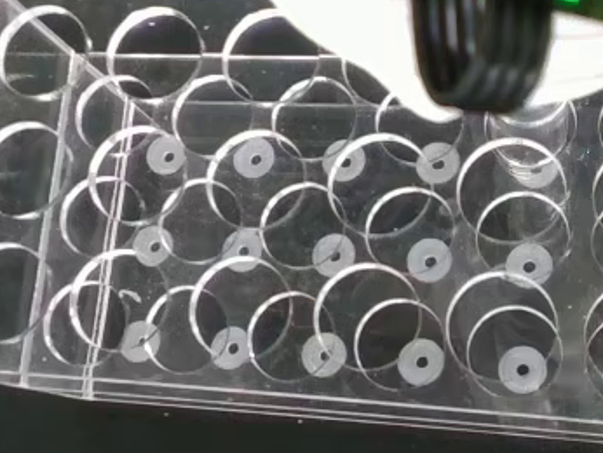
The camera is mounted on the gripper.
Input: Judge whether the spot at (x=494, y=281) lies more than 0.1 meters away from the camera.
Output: yes
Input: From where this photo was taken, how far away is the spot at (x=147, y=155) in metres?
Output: roughly 0.27 meters
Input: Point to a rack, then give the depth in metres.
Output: (x=373, y=274), 0.26 meters
